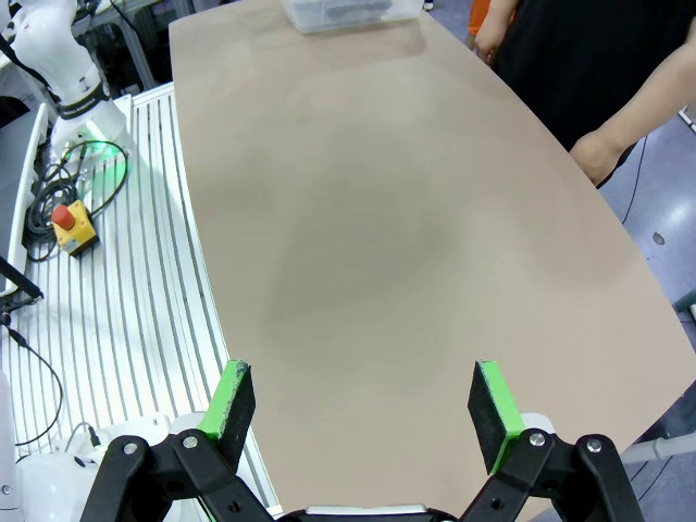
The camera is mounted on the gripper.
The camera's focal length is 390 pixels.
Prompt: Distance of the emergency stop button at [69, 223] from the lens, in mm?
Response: 594 mm.

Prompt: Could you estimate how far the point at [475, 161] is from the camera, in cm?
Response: 55.8 cm.

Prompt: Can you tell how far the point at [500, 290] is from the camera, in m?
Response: 0.461 m.

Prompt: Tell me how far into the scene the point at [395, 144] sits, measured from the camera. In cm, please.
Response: 57.1 cm.

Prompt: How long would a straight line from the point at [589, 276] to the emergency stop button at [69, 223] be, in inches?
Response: 34.2 in.

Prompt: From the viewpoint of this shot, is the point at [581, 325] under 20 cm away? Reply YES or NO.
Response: NO.

